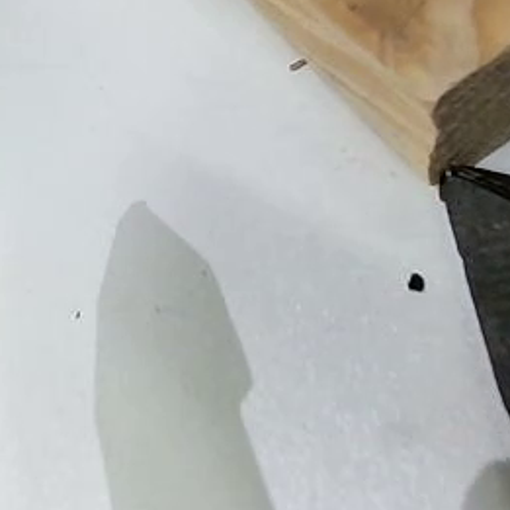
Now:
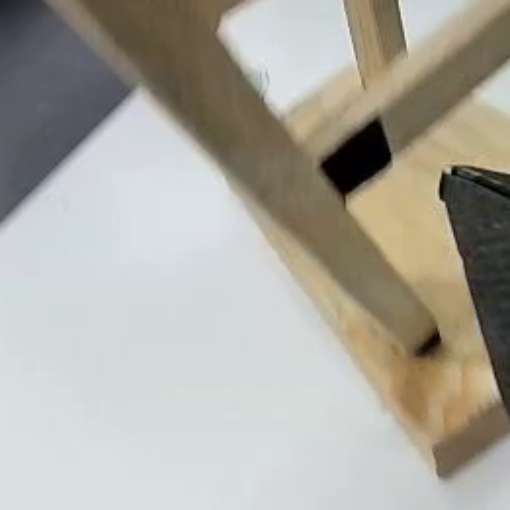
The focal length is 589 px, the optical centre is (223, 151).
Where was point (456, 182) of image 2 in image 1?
on the gripper
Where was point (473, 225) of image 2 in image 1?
on the gripper
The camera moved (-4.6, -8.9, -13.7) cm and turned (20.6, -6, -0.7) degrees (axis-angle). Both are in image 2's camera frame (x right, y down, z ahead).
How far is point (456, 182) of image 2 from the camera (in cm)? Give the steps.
In image 1: it moves with the camera, so can't triangulate
Depth by eye: about 9.7 cm
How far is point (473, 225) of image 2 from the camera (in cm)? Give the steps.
In image 1: it moves with the camera, so can't triangulate
Depth by eye: about 9.4 cm
